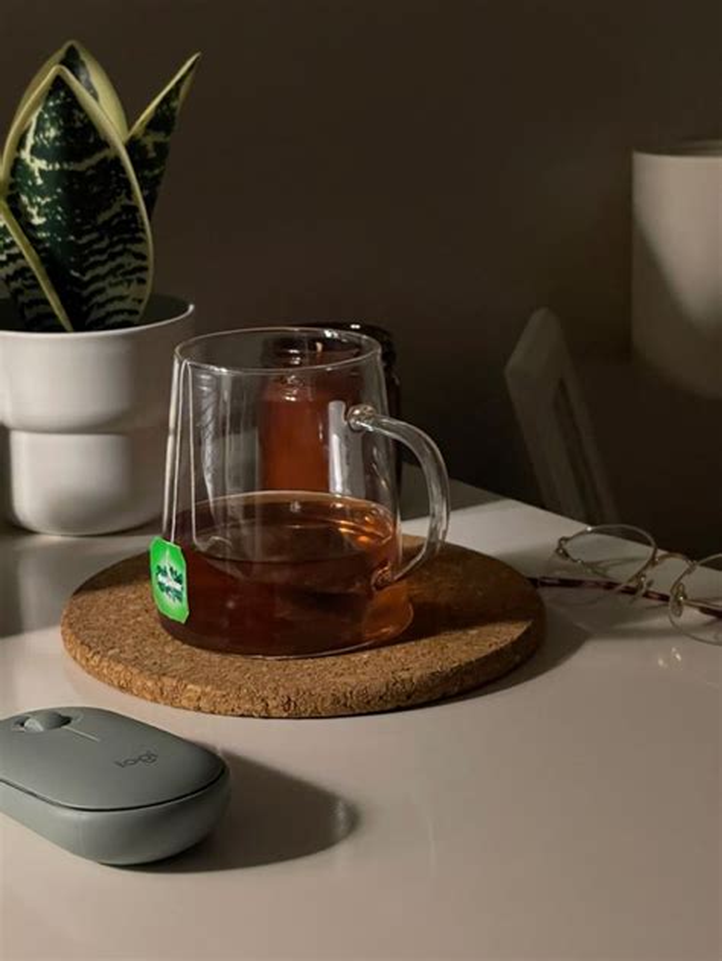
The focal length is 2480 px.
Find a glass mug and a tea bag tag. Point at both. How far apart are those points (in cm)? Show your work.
Glass mug: at (285, 495), depth ≈ 97.6 cm
Tea bag tag: at (169, 579), depth ≈ 97.3 cm
Offset in the image plane ≈ 5.6 cm
Depth offset = 97.6 - 97.3 = 0.3 cm
Straight-line distance = sqrt(offset in the image plane^2 + depth offset^2) = sqrt(5.6^2 + 0.3^2) = 5.6 cm
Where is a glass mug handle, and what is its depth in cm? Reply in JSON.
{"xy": [430, 475], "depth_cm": 96.8}
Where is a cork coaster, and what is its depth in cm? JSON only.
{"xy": [331, 686], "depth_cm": 91.9}
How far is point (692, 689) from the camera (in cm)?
93.9
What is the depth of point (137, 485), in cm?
112.7
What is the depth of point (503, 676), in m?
0.952
